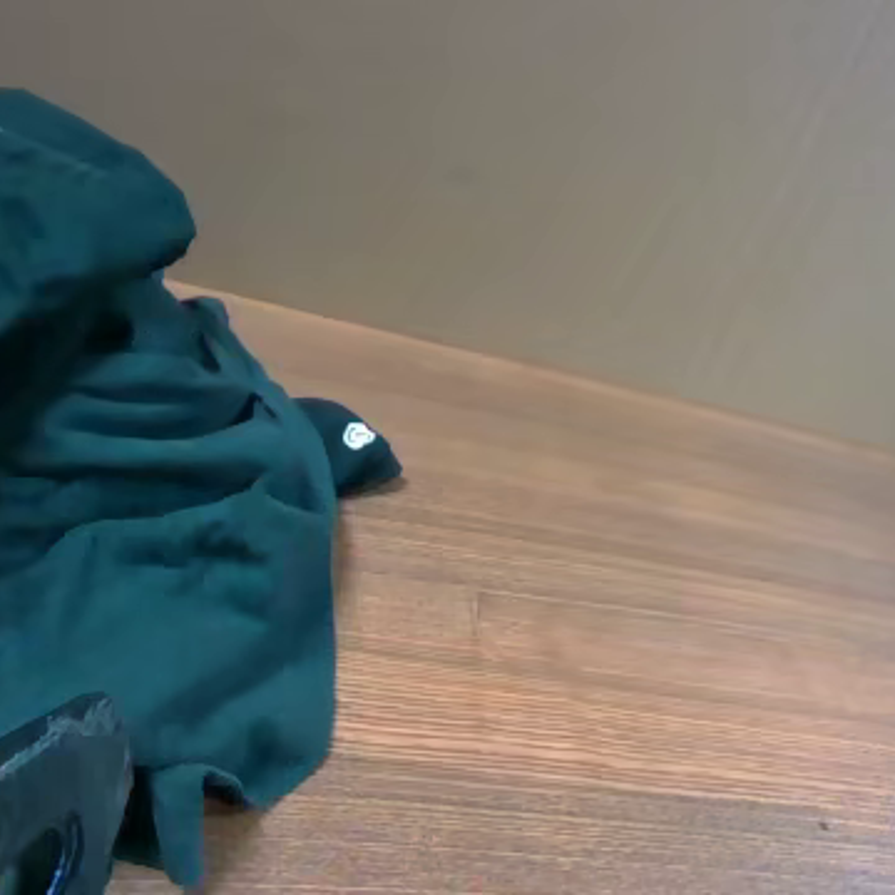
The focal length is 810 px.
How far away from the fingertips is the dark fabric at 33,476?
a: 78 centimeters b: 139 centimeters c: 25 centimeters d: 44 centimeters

c

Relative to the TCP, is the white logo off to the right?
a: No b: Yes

a

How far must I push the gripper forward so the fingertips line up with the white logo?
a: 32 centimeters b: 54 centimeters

a

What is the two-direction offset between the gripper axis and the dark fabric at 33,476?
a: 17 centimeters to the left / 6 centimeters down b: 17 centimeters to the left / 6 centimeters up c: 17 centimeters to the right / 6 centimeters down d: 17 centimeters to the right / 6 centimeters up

a

